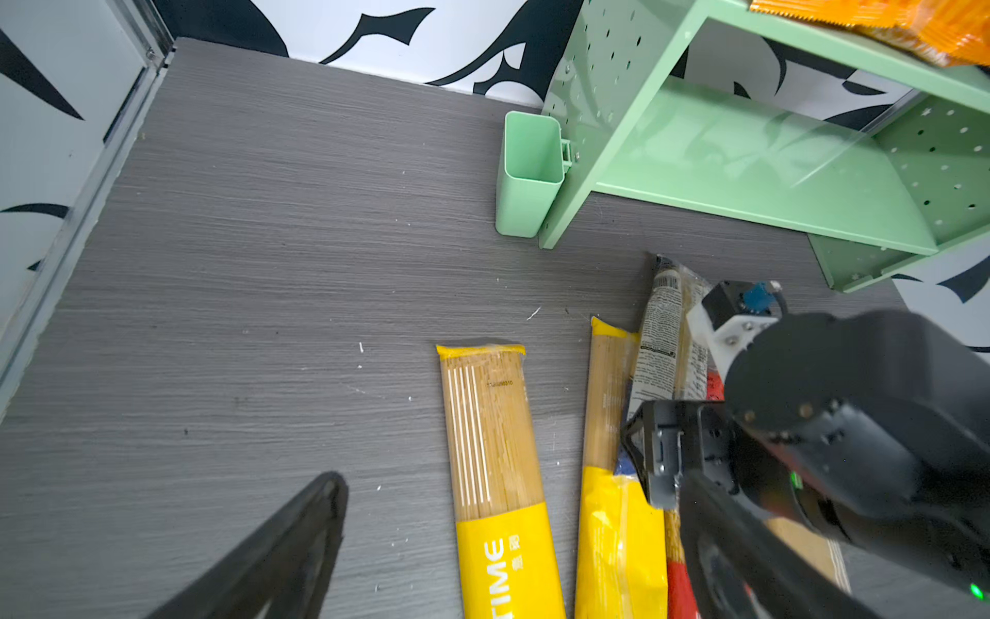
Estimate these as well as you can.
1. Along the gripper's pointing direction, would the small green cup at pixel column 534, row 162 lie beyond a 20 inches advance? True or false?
false
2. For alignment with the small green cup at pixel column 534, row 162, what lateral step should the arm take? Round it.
Close to 4 centimetres right.
